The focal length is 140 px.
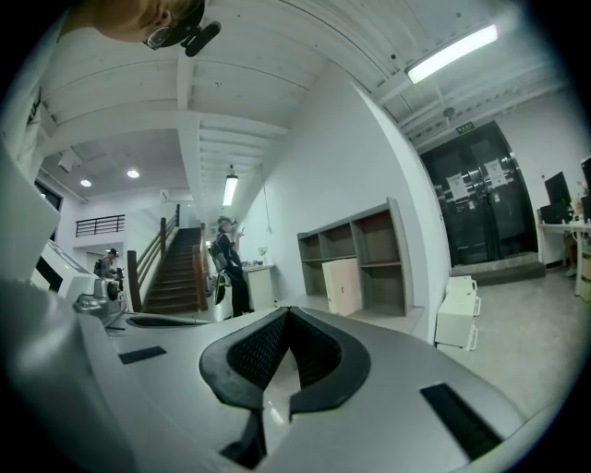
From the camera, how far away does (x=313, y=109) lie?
108.6cm

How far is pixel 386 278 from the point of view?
726 millimetres

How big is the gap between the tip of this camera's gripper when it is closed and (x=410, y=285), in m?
0.776

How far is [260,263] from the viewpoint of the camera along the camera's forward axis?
6.873 ft

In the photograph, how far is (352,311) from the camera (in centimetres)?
71.8

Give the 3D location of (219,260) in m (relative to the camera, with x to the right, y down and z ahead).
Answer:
(-0.919, 0.284, 1.586)

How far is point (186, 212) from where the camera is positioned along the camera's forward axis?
4.058 meters

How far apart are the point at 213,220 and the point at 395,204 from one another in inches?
166.91

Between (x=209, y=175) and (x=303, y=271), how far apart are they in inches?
92.89

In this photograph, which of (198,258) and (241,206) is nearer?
(198,258)

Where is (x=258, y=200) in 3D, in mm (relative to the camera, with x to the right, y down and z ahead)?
(-643, -660, 2402)

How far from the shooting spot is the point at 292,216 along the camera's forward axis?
154.2cm

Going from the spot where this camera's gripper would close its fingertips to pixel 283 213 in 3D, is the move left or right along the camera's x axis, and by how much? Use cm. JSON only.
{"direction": "left", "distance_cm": 11.8}

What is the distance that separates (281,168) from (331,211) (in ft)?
3.340

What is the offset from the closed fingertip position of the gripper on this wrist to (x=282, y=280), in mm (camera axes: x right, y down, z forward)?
(-156, 523, 1733)

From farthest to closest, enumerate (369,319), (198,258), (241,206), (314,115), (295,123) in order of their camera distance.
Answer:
(241,206) → (198,258) → (295,123) → (314,115) → (369,319)

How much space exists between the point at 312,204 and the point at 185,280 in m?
3.103

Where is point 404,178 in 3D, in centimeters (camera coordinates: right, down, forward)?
(59.2, -31.7, 59.9)

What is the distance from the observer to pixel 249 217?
2878mm

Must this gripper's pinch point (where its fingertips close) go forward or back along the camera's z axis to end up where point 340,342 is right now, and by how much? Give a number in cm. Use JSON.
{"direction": "back", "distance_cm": 4.7}

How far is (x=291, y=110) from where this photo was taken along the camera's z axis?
133.7cm

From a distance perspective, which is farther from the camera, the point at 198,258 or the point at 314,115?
the point at 198,258

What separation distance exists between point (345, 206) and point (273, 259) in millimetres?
1361

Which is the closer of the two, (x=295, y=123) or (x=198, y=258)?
(x=295, y=123)

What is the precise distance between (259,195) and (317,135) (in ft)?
4.833

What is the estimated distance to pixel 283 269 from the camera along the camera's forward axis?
1.782 m

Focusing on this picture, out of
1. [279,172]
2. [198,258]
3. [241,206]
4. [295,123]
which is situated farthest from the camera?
[241,206]
